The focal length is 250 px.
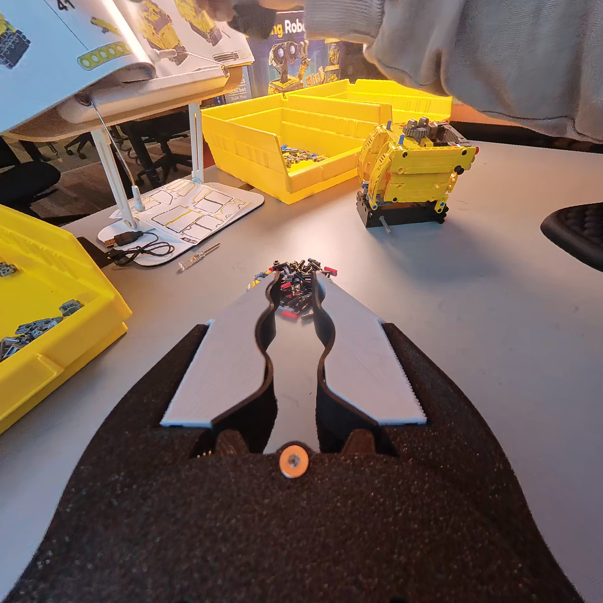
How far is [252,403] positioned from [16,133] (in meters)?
0.295

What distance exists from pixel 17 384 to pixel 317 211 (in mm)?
367

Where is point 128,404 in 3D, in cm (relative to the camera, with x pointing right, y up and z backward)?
(-4.6, -2.7, -6.7)

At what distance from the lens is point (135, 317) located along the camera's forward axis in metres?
0.264

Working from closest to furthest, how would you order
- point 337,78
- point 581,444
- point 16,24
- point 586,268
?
point 581,444
point 16,24
point 586,268
point 337,78

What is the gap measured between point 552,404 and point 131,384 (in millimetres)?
319

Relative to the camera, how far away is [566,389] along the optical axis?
7.24 inches

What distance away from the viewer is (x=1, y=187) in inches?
52.78

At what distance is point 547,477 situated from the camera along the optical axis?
0.150 metres

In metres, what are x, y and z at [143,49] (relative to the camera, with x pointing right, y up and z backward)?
(-0.151, 0.241, -0.242)

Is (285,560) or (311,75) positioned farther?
(311,75)

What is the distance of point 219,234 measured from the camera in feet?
1.203

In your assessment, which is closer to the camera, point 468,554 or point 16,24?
point 468,554

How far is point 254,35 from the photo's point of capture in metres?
0.235

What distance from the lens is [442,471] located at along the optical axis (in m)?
0.054

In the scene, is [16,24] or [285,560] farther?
[16,24]

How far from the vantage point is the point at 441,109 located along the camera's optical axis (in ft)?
1.742

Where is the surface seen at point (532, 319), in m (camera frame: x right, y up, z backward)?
(0.208, -0.016, -0.228)

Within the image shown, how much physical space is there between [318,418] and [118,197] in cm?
36.2

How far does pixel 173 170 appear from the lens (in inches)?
95.61

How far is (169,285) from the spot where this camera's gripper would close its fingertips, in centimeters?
21.1

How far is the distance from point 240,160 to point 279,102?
24.1 cm

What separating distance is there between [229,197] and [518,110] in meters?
0.364

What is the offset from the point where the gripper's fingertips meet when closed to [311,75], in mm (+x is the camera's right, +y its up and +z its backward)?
(23, 517, -441)

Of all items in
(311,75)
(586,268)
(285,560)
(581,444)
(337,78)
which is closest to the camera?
(285,560)

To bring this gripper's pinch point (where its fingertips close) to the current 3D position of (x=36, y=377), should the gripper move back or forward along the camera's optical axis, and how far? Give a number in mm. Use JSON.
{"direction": "forward", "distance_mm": 27}

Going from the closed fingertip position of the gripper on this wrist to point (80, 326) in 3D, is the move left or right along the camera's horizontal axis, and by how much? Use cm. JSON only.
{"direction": "left", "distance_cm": 17.0}
